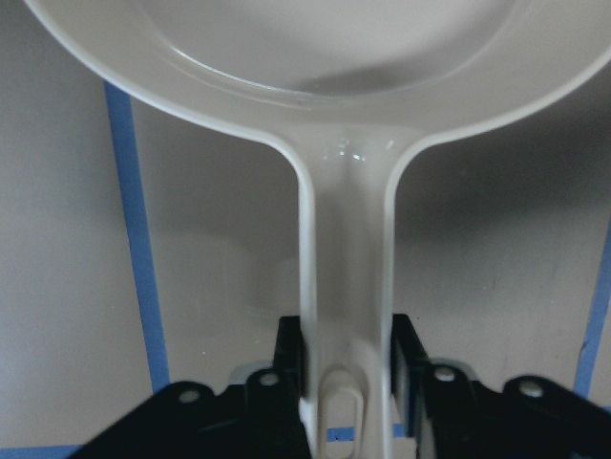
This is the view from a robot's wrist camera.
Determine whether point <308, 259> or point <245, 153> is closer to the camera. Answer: point <308, 259>
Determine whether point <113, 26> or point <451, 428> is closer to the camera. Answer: point <451, 428>
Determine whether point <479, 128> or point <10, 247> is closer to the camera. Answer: point <479, 128>
